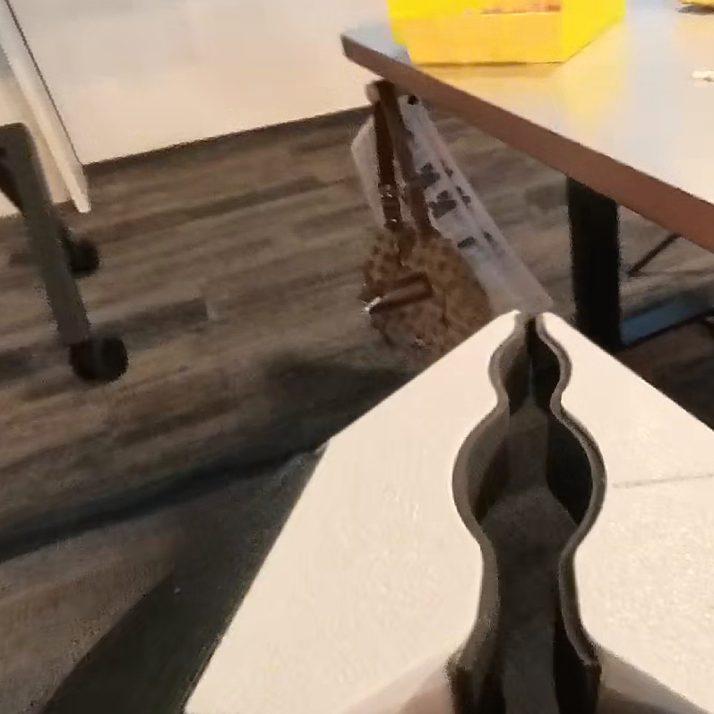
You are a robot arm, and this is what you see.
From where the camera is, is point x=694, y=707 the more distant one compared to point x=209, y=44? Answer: no
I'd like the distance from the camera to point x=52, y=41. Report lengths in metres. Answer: 3.05 m
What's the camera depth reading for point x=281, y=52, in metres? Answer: 3.23 m
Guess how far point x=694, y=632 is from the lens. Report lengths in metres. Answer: 0.06 m
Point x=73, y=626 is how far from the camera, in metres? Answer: 1.19 m
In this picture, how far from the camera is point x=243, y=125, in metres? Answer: 3.32 m
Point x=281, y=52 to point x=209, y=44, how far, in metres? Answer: 0.28 m
